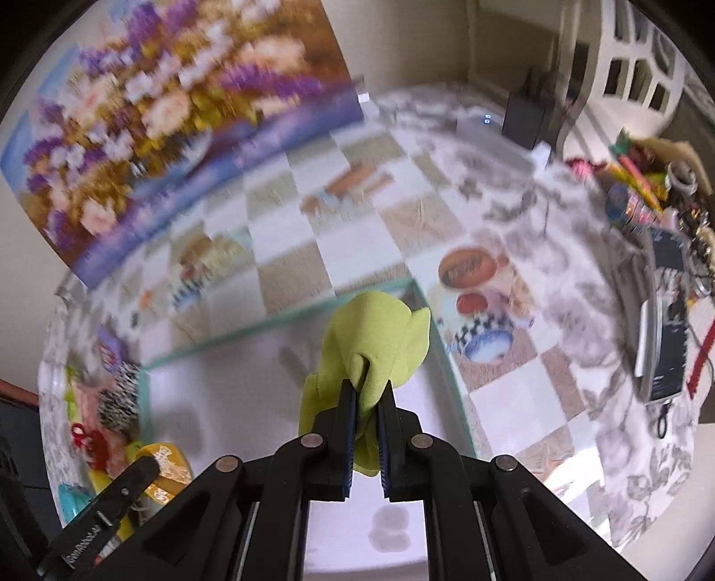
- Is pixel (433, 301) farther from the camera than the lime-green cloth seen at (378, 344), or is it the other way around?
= pixel (433, 301)
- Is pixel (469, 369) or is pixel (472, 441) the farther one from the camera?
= pixel (469, 369)
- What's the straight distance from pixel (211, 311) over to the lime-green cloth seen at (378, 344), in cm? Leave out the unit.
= 22
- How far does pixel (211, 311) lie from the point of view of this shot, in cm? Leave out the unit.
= 25
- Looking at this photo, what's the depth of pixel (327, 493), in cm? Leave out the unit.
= 6
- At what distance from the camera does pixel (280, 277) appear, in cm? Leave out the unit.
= 25
